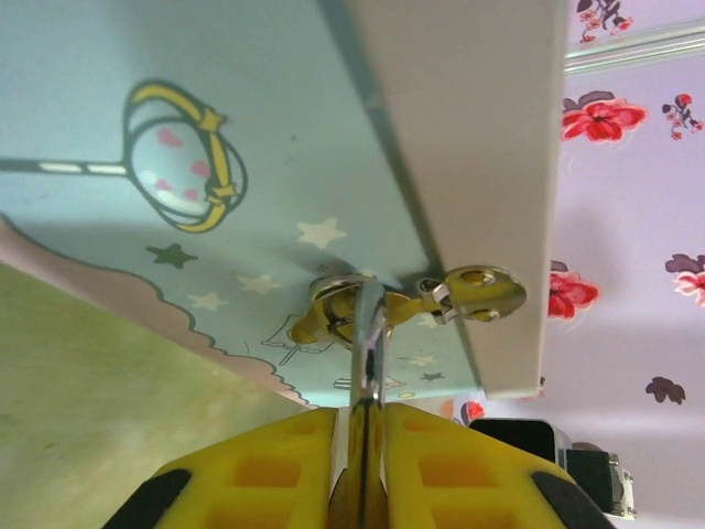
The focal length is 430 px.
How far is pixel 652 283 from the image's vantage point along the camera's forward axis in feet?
1.92

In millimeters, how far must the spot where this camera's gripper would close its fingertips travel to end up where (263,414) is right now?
76

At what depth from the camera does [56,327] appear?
0.292ft

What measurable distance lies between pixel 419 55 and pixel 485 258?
0.117ft

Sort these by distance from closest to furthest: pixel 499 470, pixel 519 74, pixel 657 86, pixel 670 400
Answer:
pixel 519 74 → pixel 499 470 → pixel 670 400 → pixel 657 86

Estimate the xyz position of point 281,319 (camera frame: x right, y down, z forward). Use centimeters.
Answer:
(-1.5, 1.1, 8.9)

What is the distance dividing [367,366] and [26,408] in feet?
0.22

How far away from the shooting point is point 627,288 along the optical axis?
59.5 cm

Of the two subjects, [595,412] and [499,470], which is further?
[595,412]

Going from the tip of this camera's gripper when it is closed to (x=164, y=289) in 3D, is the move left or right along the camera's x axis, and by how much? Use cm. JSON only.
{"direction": "left", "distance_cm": 3.6}

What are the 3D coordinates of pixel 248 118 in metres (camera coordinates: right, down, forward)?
(-0.012, -0.017, 0.049)

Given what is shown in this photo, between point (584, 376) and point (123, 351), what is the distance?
2.060ft

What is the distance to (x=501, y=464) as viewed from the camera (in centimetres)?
6.6

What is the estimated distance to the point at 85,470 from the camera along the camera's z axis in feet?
0.31

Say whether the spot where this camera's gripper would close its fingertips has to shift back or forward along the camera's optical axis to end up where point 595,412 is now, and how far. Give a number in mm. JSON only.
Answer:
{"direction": "forward", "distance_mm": 481}

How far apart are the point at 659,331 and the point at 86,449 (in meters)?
0.67

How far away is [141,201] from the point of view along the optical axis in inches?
2.38

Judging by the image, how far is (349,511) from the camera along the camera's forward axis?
0.07m

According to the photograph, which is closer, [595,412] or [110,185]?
[110,185]

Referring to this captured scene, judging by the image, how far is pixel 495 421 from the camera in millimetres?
204

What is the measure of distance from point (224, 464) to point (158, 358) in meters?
0.06

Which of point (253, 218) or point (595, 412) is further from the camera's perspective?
point (595, 412)

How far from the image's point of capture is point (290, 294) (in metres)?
0.08

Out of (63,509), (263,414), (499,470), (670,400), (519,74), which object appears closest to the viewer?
(519,74)

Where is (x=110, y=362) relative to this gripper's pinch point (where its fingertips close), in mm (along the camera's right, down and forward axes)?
(-58, -7, 5)

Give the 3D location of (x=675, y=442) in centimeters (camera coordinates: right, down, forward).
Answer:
(40.7, 22.4, 54.0)

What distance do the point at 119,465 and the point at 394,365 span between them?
0.233 ft
